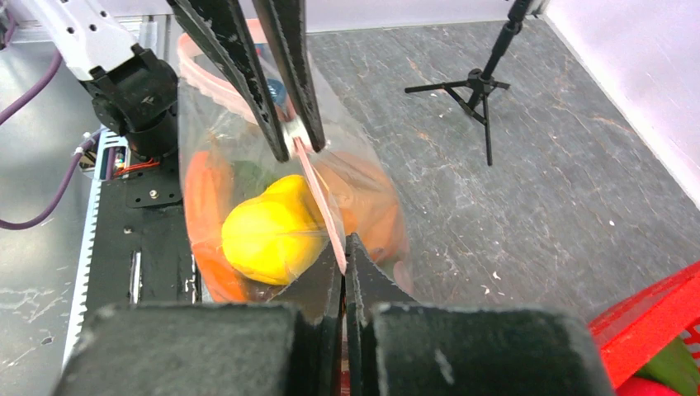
Tell me the distance from the viewpoint to point (x=78, y=120). Measure in centimeters. Roughly is fine. Say it as you would aloud. fifty-one centimetres
Quick one: point (x=249, y=80) or point (x=651, y=251), which is farther out from the camera? point (x=651, y=251)
Tell me if point (x=315, y=293) is nearer to the camera than 20 centimetres. Return a boolean. true
